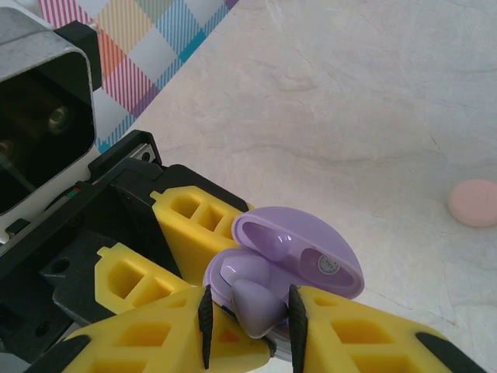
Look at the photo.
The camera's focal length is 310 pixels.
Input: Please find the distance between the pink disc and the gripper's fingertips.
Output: 31.1 cm.
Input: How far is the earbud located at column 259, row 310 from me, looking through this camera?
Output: 8.9 cm.
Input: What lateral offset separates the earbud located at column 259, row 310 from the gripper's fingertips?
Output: 0.3 cm right.
